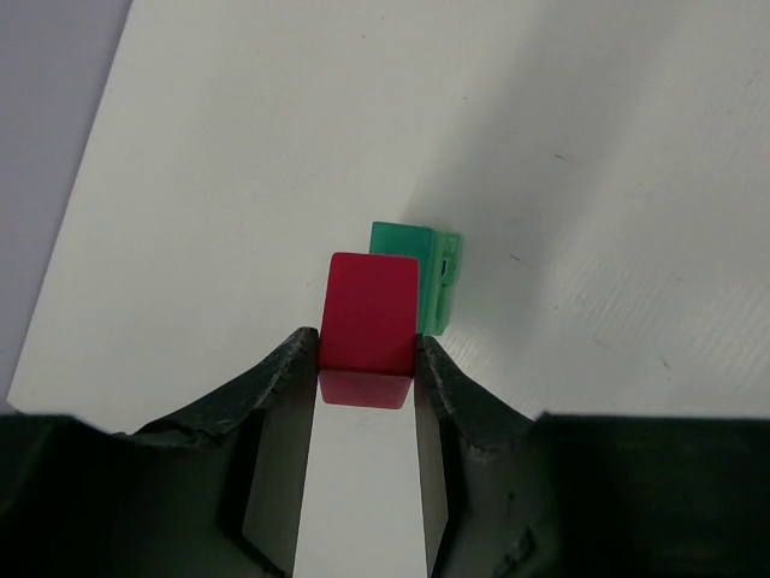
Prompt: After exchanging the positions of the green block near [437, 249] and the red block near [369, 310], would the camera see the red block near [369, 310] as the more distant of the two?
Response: yes

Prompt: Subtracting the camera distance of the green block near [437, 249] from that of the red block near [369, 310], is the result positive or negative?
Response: negative

